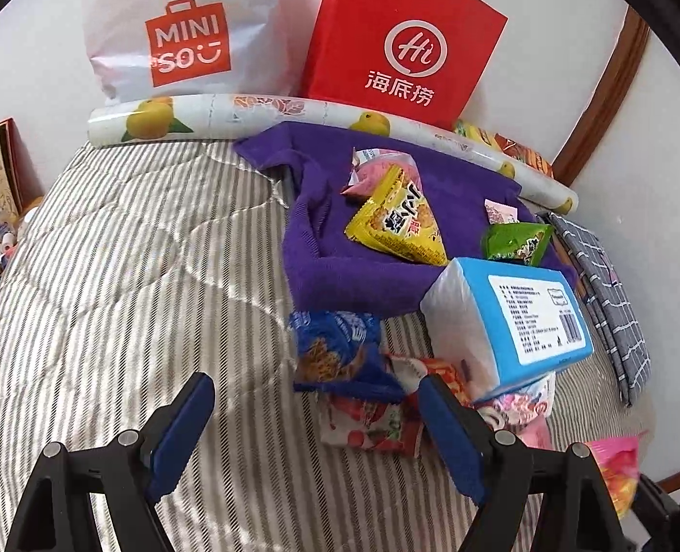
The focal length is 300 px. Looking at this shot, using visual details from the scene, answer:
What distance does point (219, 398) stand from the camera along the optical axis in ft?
0.475

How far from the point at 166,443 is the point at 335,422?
9.2 cm

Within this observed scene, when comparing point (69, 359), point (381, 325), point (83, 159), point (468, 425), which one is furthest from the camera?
point (83, 159)

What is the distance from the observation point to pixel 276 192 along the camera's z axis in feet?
0.869

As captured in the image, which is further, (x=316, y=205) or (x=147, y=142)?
(x=147, y=142)

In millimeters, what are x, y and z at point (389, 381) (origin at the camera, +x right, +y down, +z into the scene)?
(24, 51, 136)

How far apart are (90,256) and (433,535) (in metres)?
0.309

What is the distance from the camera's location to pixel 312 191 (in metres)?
0.234

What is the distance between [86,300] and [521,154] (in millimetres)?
728

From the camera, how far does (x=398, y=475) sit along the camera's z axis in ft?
0.470

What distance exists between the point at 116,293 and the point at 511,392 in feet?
0.932

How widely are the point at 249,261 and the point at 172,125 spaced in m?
0.192

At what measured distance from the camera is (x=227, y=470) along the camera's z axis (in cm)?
12.1

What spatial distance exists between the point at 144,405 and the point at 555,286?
318mm

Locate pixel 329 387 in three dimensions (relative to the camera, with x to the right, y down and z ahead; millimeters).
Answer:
(-4, 51, 130)

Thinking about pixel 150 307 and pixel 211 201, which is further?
pixel 211 201

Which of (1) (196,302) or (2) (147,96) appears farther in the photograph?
(2) (147,96)

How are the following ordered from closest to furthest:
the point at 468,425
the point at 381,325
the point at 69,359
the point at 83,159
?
the point at 468,425 → the point at 69,359 → the point at 381,325 → the point at 83,159

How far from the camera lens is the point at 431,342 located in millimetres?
207

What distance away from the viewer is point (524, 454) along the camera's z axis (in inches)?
2.36

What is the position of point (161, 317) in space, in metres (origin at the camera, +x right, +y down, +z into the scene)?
(-0.112, 0.025, 0.162)

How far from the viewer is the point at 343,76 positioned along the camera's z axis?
316 mm

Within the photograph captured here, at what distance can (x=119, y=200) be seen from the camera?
208mm
